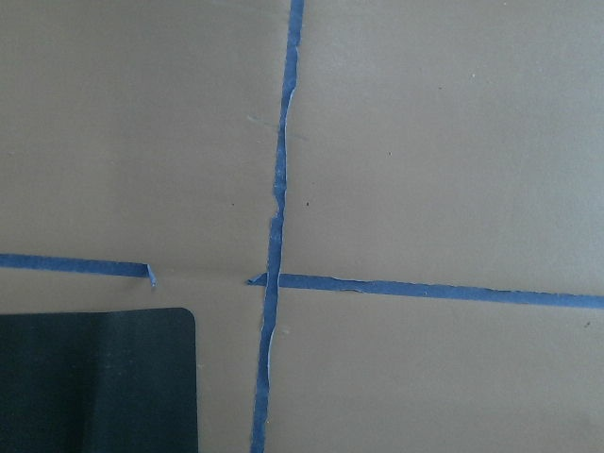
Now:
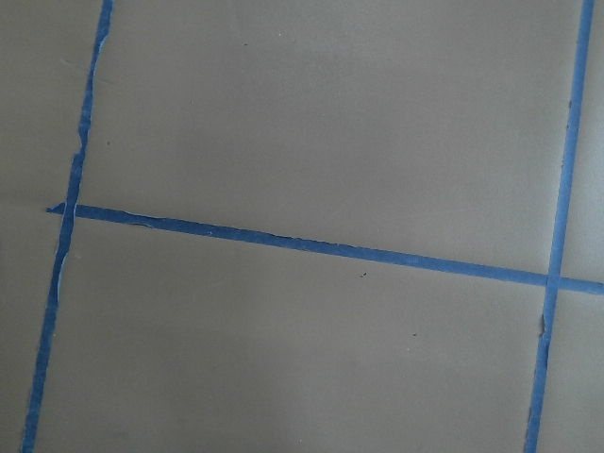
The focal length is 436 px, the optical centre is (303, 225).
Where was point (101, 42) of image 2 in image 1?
[290, 96]
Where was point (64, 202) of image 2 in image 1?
[266, 272]
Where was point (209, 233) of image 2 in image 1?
[424, 293]
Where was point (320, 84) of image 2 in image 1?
[521, 124]
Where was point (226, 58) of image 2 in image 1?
[422, 103]
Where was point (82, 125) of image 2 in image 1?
[277, 186]
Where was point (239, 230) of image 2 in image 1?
[454, 288]
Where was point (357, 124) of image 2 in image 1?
[563, 163]
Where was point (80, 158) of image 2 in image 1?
[279, 222]
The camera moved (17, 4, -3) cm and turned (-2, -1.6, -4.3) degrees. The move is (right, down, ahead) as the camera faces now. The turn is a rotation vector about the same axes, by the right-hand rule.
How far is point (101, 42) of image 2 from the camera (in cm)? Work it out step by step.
In image 1: (290, 96)
Lens distortion: small
With the camera's turn undone = (290, 96) rotated by (2, 1.6, 4.3) degrees = (312, 79)
Disparity in x = 312 - 101 = 211 px
Pixels from centre = 312 - 303 = 9 px
Depth = (focal length · move right - pixels from centre · move ahead) / disparity = (436 · 17 - 9 · (-3)) / 211 = (7412 - (-27)) / 211 = 7439 / 211 = 35.3 cm
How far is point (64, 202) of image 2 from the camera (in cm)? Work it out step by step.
In image 1: (266, 272)
Lens distortion: small
With the camera's turn undone = (266, 272) rotated by (2, 1.6, 4.3) degrees = (275, 254)
Disparity in x = 275 - 64 = 211 px
Pixels from centre = 275 - 303 = -28 px
Depth = (focal length · move right - pixels from centre · move ahead) / disparity = (436 · 17 - (-28) · (-3)) / 211 = (7412 - 84) / 211 = 7328 / 211 = 34.7 cm
